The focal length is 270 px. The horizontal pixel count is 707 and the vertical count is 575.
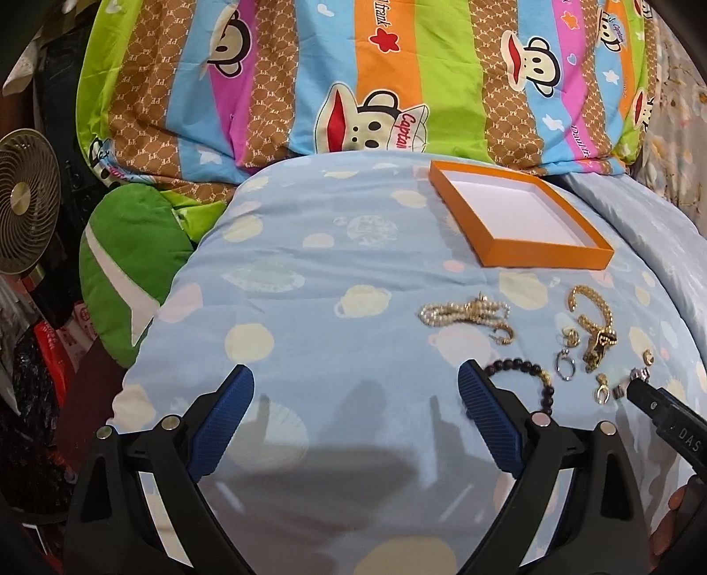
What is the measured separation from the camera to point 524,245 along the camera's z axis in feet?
0.695

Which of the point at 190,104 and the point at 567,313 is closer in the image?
the point at 567,313

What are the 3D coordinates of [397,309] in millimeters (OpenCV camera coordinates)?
(32, 17, 198)

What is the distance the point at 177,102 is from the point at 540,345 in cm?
60.4

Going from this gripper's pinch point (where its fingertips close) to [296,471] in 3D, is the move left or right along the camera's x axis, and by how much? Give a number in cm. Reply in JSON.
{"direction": "left", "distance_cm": 2.9}

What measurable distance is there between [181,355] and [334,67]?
50.2 cm

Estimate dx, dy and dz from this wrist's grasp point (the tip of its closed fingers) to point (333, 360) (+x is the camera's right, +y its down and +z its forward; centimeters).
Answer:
(-1.2, 1.1, 3.7)

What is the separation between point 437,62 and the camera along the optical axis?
40.5cm

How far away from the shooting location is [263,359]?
6.49 inches

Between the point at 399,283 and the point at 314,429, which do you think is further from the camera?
the point at 399,283

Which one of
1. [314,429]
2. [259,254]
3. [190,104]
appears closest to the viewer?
[314,429]

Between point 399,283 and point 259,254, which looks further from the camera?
point 259,254

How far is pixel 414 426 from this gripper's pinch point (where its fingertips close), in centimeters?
5.6

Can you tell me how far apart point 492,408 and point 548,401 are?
0.336 feet

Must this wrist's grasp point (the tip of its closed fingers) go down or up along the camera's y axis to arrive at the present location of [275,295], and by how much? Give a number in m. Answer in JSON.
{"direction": "up", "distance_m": 0.029}

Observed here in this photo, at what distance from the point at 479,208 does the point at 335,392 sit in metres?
0.287

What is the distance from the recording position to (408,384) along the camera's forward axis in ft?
0.511

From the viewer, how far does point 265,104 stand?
0.454 meters

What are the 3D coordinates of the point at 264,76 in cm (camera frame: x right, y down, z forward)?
(-19.2, -45.1, 43.1)

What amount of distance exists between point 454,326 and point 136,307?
46.8 cm

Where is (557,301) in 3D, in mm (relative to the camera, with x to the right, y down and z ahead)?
(189, 13, 201)

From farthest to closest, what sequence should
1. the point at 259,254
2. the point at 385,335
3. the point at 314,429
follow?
the point at 259,254 > the point at 385,335 > the point at 314,429

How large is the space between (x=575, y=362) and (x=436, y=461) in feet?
0.454

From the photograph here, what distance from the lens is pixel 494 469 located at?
0.113 m

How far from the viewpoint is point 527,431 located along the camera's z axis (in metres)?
0.063

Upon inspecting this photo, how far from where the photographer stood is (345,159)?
0.415m

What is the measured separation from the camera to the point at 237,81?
1.386 feet
